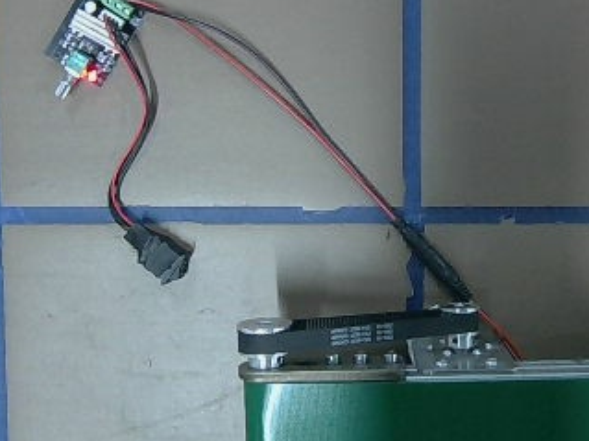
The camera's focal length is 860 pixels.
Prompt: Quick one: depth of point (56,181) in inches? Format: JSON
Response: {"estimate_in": 19.4}

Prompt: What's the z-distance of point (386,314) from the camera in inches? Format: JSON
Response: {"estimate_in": 17.4}

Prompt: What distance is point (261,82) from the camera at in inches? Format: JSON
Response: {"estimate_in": 18.8}

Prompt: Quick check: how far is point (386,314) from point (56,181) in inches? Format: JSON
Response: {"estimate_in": 8.0}

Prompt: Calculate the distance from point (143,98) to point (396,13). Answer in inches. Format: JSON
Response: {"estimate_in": 5.9}

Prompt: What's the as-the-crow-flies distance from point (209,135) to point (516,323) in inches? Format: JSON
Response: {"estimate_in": 8.0}

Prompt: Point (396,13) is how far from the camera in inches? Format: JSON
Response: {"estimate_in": 18.4}

